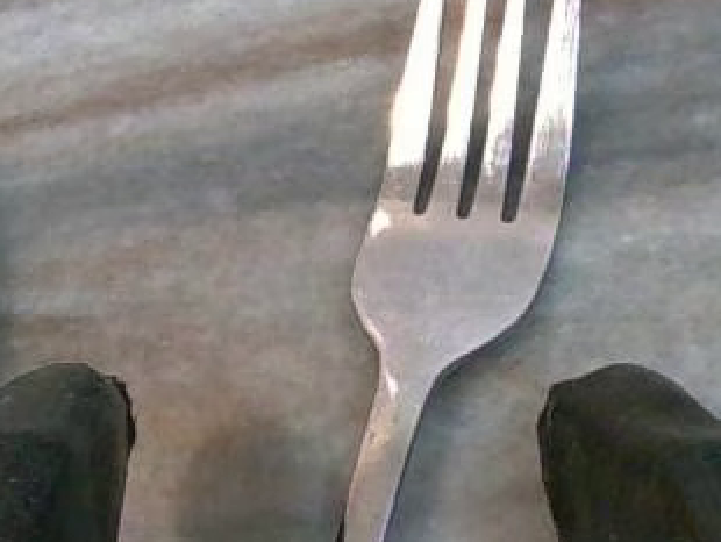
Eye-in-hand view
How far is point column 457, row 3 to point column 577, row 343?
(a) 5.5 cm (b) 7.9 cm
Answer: a
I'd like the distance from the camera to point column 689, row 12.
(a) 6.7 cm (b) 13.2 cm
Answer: b
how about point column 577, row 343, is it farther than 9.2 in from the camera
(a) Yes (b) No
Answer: b
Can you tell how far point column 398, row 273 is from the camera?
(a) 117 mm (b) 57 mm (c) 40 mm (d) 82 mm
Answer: a
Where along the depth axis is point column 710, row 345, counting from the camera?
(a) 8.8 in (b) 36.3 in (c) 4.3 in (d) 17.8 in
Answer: c
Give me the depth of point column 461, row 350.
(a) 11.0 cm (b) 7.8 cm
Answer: a
